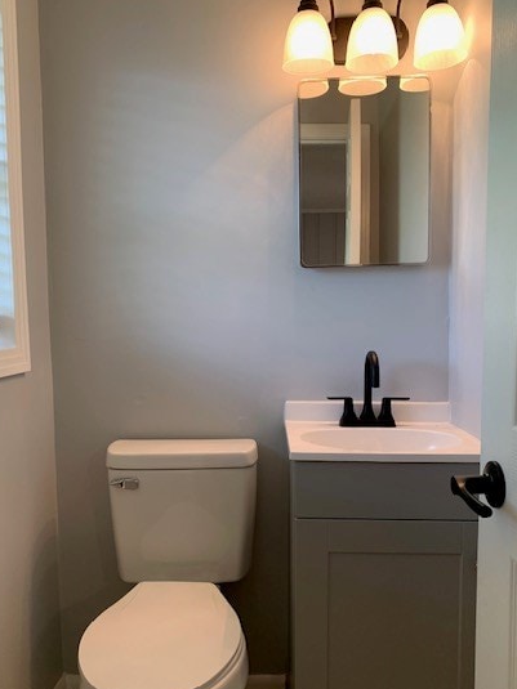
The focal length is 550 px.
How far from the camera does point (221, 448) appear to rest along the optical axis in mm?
1596

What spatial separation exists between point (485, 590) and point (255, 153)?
136cm

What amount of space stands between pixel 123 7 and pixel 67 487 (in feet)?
4.97

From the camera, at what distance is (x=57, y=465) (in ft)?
5.81

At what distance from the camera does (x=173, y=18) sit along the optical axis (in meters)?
1.73

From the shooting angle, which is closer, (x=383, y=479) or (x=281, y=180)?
(x=383, y=479)

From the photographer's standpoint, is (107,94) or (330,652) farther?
(107,94)

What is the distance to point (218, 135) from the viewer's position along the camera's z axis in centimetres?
173

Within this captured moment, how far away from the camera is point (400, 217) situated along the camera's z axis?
67.8 inches

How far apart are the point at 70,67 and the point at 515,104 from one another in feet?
4.70

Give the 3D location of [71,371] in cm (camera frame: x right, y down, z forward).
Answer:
(-60, 9, 176)

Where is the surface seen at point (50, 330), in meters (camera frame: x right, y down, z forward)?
(-0.66, -0.04, 1.75)

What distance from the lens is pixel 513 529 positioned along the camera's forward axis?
0.77 metres

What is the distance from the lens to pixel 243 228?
5.71 feet

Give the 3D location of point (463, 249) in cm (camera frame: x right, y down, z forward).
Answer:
(59, -28, 162)

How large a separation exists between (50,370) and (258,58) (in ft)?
3.82

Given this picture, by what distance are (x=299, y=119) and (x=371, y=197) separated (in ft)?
1.07

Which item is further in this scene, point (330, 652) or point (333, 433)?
point (333, 433)

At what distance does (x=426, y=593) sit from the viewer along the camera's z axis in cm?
133

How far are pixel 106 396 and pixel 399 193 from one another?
1.12 metres

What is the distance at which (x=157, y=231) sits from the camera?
174 cm
